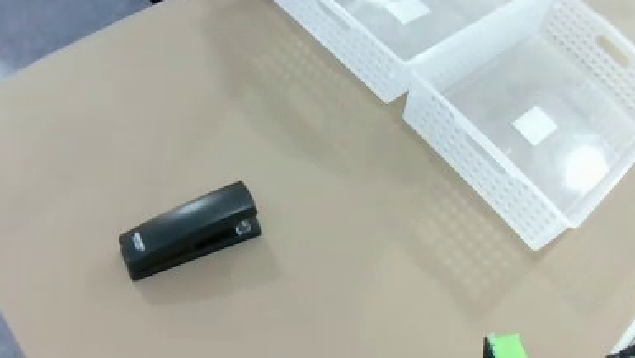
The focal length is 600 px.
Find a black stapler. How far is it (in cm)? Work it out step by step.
Location: (216, 220)
Opposite edges: (122, 255), (255, 205)
Apparent size = sqrt((255 - 122)^2 + (255 - 205)^2) = 142 px
Actual size ≈ 11.5 cm
Distance from the camera = focal length * actual size / apparent size = 600 * 11.5 / 142 = 48.6 cm
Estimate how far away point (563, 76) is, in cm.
67.1
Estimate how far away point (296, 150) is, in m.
0.576
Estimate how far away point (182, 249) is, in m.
0.483
